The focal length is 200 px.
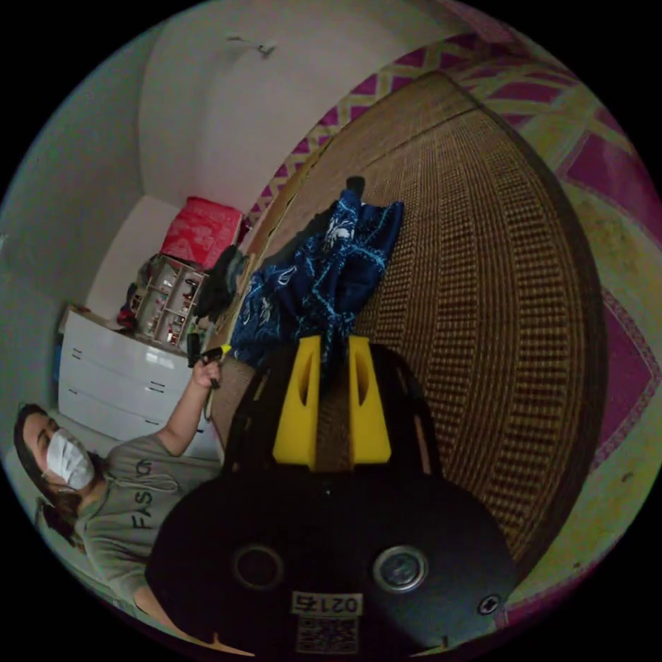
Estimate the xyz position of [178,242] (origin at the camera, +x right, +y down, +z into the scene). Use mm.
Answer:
(-2542, -1489, 2581)

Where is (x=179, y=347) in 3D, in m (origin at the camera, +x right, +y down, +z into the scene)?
(-2.743, 0.281, 2.993)

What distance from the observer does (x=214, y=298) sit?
95.7 centimetres

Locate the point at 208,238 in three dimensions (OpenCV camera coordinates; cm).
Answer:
(-204.2, -154.8, 276.5)

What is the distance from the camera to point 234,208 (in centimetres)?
284.0

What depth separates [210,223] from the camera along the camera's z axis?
2760 mm

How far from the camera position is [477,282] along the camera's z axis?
0.393 ft

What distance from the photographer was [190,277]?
304.7 centimetres

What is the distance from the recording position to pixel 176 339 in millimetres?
2970

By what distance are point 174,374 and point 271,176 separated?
3.141 m

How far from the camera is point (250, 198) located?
8.392ft

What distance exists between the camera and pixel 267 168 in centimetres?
195.4

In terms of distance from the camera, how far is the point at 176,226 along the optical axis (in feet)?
8.304
